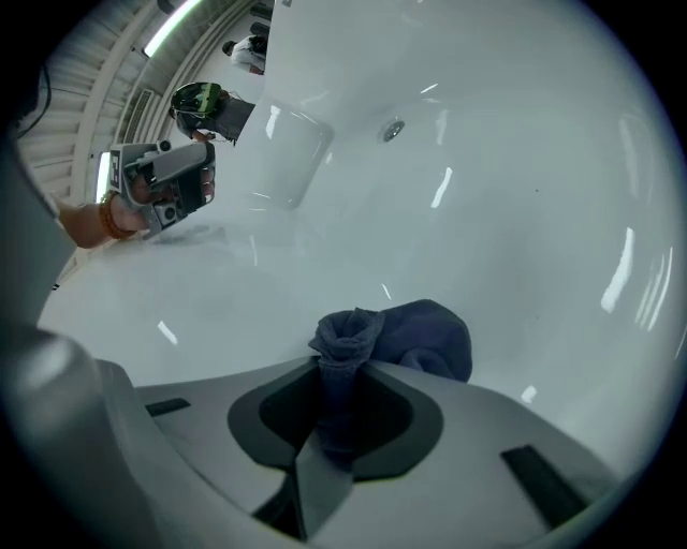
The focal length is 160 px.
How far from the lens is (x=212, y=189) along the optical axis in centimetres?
21.2

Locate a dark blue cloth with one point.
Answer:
(413,339)
